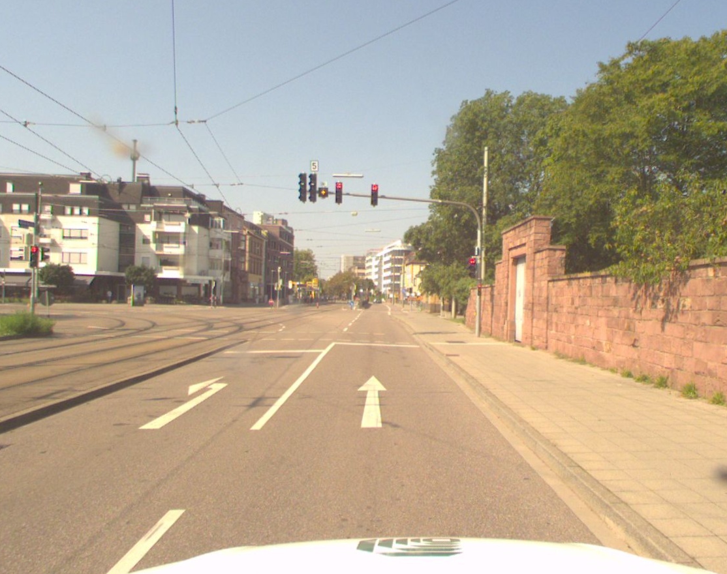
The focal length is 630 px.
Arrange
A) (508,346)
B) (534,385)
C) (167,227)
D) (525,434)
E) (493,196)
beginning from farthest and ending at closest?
(167,227), (493,196), (508,346), (534,385), (525,434)

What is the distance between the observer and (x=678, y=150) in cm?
2212

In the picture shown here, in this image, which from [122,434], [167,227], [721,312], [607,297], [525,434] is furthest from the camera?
[167,227]

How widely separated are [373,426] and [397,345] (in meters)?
13.1

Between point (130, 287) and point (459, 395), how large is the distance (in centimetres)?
6711

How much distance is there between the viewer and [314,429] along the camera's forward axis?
24.5 ft

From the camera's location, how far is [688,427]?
21.8ft

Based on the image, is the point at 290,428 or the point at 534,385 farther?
the point at 534,385

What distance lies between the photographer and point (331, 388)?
1085cm

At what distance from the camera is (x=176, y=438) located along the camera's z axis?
282 inches

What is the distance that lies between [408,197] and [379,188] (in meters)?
1.25

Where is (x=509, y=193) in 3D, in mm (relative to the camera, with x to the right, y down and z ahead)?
(8724, -5437, 36928)

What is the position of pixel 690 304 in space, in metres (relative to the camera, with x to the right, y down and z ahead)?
(4.81, 0.25, 8.96)

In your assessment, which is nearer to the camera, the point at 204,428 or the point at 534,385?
the point at 204,428

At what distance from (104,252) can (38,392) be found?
73322 millimetres

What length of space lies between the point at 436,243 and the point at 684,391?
27375mm

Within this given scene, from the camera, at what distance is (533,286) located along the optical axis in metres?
18.3

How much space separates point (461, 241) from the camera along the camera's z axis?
35.9 metres

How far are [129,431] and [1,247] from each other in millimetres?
79169

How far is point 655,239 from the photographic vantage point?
32.5 feet

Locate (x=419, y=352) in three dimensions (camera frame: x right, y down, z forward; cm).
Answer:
(167, 184, 1786)

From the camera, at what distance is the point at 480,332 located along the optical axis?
88.0 ft

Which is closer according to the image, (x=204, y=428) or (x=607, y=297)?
(x=204, y=428)
